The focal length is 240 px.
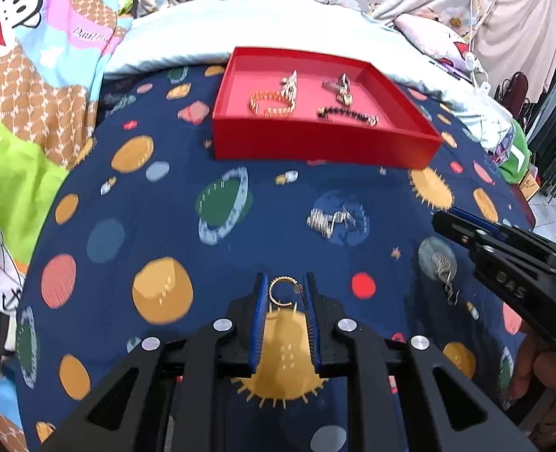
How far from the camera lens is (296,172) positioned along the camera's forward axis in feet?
0.720

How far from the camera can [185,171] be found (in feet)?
0.690

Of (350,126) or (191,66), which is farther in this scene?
(191,66)

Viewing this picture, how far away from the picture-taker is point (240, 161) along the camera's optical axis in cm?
22.1

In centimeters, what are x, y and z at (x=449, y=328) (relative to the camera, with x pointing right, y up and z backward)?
(14.4, -8.9, -15.1)

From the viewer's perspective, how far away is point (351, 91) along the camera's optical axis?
33.9 cm

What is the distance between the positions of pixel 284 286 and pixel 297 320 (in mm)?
25

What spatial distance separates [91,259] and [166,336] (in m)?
0.093

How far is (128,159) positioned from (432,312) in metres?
0.325

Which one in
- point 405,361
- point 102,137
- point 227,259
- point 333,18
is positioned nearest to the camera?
point 405,361

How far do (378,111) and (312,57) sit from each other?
14.6 centimetres

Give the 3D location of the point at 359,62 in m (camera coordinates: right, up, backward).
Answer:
(0.142, 0.287, -0.335)

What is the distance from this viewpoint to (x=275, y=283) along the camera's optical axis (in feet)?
0.539

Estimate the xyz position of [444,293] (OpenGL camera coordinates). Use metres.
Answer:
(0.147, -0.061, -0.169)

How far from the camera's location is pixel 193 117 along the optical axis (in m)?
0.258

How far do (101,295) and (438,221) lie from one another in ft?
0.868

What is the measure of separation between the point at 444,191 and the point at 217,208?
0.833 feet

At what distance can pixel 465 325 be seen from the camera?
0.151 meters

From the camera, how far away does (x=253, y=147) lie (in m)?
0.210

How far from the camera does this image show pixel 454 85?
482 mm

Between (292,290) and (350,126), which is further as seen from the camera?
(350,126)

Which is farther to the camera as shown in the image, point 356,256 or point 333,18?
point 333,18

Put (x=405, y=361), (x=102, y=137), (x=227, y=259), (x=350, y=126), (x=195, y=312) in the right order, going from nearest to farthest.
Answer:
1. (x=405, y=361)
2. (x=195, y=312)
3. (x=227, y=259)
4. (x=350, y=126)
5. (x=102, y=137)
